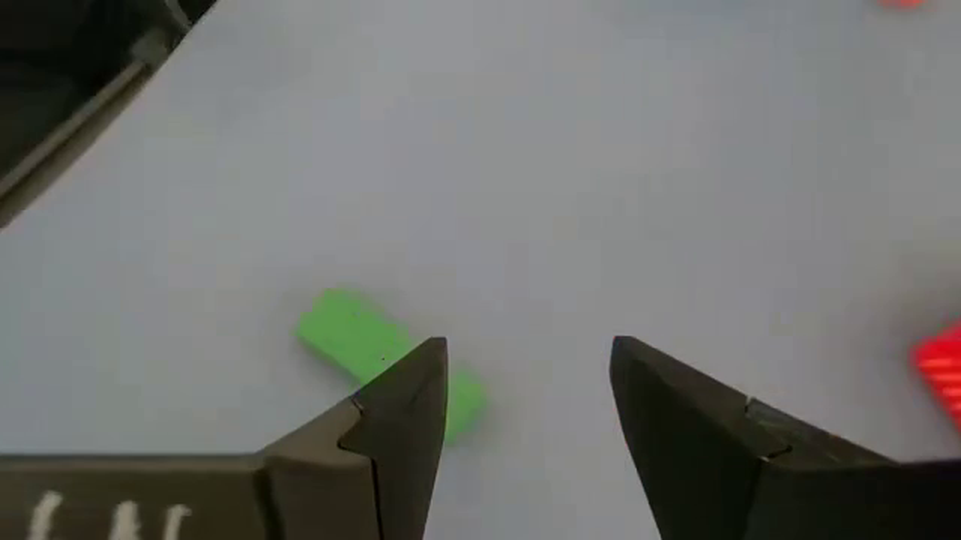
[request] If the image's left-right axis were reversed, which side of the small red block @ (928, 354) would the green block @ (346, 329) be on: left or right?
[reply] right
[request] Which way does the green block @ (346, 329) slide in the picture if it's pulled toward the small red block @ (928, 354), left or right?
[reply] right
